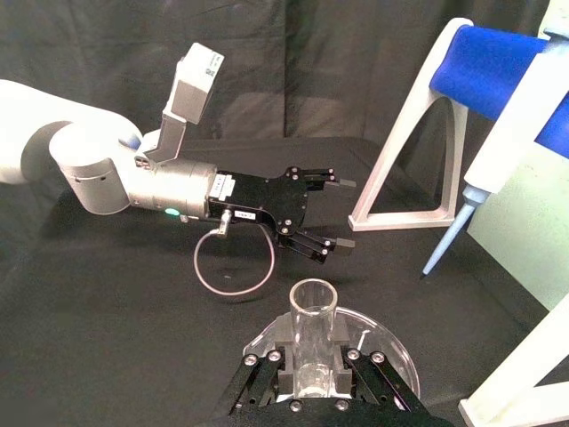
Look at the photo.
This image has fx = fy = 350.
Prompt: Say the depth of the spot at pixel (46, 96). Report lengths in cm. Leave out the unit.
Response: 36.2

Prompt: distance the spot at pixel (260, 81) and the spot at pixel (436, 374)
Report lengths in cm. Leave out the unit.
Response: 59.8

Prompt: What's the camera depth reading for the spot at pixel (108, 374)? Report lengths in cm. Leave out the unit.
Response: 30.8

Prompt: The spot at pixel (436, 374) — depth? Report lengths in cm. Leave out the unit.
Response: 33.4

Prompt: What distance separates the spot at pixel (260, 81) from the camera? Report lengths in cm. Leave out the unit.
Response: 71.0

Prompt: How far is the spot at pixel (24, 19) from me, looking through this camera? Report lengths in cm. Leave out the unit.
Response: 59.9

